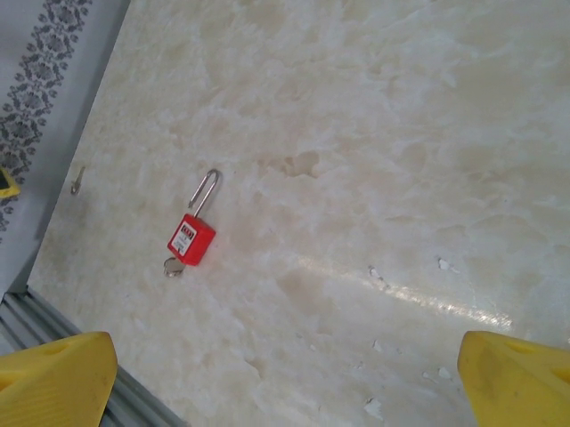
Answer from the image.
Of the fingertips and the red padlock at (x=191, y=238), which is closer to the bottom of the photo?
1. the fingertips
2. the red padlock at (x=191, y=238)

1.

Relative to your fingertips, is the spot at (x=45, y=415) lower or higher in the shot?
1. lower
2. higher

1.

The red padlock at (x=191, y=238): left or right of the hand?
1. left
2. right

1.

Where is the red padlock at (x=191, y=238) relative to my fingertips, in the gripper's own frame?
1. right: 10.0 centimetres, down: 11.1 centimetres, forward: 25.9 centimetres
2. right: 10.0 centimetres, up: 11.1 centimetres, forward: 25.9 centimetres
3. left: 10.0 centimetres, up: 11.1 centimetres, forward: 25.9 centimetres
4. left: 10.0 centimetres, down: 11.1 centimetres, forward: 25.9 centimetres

4.

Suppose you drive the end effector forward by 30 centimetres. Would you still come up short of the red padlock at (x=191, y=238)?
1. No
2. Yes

1.

